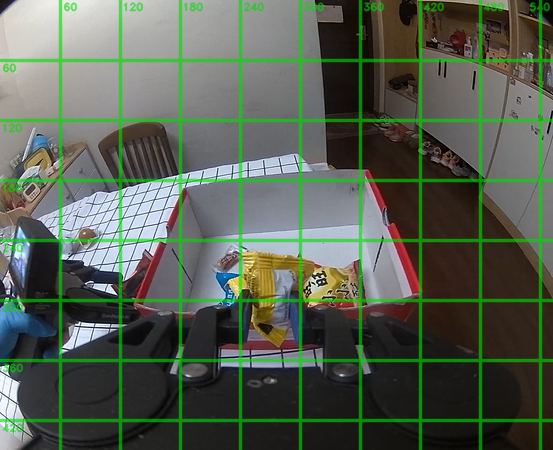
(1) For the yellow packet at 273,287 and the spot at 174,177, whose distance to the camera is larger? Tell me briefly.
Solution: the spot at 174,177
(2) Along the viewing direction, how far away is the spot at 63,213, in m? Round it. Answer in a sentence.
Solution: The depth is 0.62 metres.
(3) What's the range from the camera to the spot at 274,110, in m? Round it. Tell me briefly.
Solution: Estimated at 1.16 metres.
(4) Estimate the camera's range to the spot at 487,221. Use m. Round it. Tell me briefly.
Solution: About 1.30 metres.
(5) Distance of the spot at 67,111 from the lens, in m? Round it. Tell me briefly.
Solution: Roughly 0.92 metres.
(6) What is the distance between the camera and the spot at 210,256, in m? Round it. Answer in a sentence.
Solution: The spot at 210,256 sits about 0.41 metres away.
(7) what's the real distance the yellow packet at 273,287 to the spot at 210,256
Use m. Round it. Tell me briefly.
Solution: Approximately 0.29 metres.
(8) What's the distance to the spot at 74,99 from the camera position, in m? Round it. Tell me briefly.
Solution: 0.89 metres, roughly.
